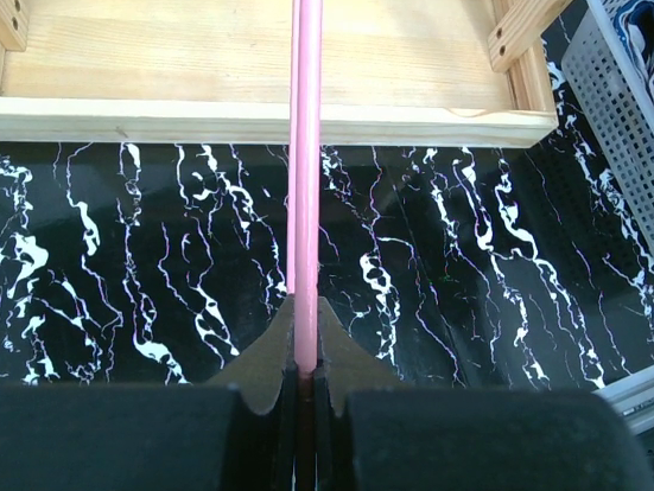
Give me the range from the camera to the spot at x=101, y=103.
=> 39.7 centimetres
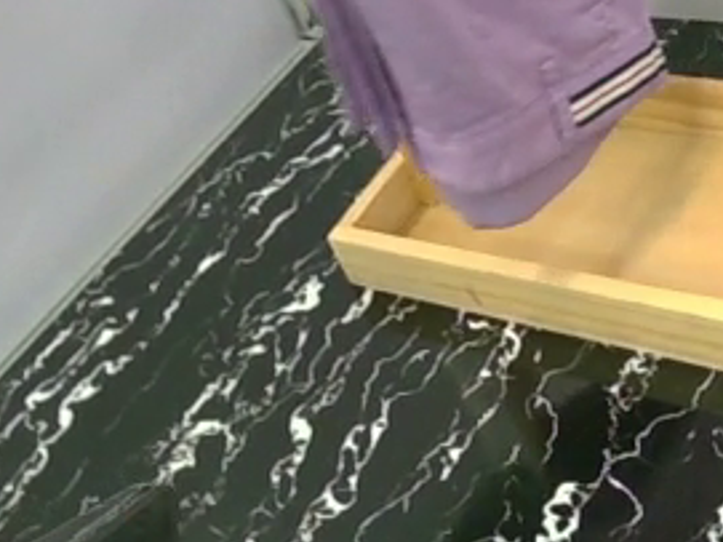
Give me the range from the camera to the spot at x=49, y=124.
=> 104.4 centimetres
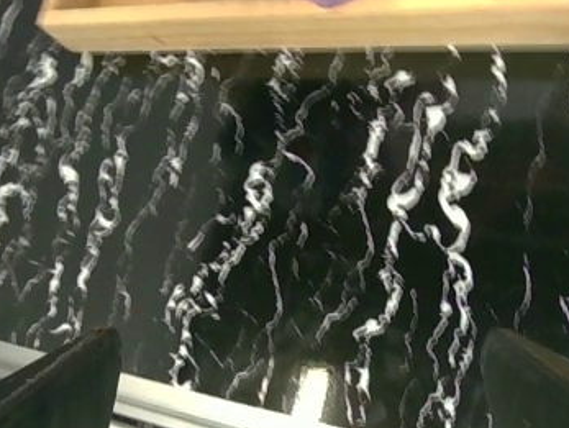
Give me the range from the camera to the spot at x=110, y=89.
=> 67.0 centimetres
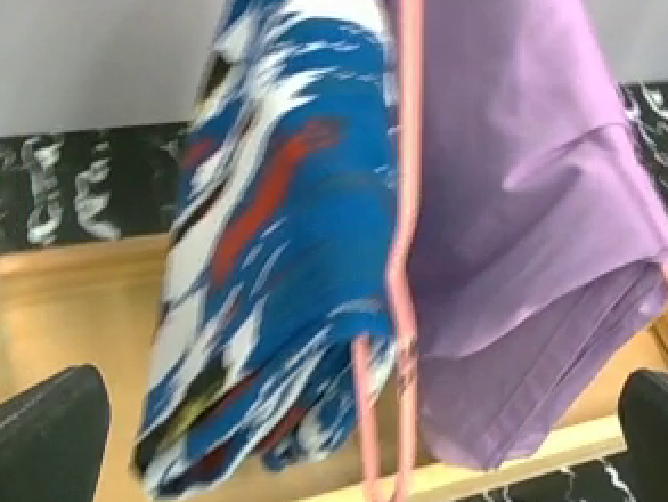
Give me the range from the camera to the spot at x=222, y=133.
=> 41.9 centimetres
